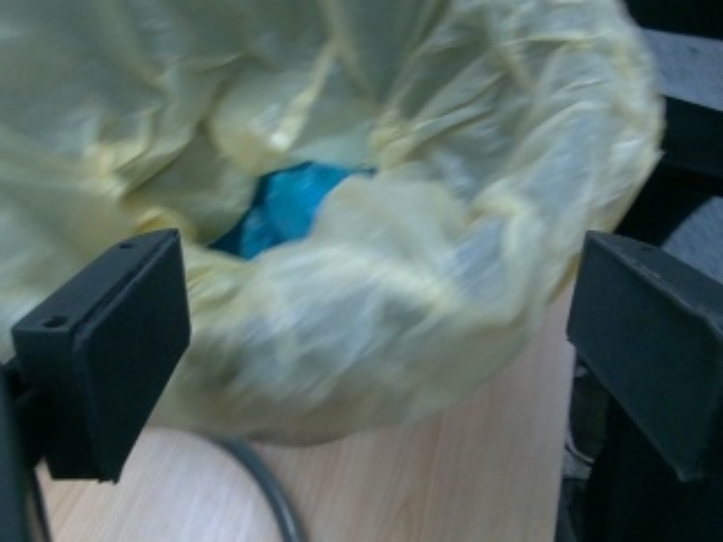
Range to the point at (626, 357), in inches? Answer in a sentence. The point at (626, 357) lies at roughly 3.5 inches from the camera.
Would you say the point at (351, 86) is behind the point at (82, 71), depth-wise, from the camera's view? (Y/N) Y
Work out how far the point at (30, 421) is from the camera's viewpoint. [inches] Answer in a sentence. Seen from the camera, the point at (30, 421) lies at a depth of 2.6 inches.
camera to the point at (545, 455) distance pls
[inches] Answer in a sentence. The camera is separated from the point at (545, 455) by 14.0 inches.
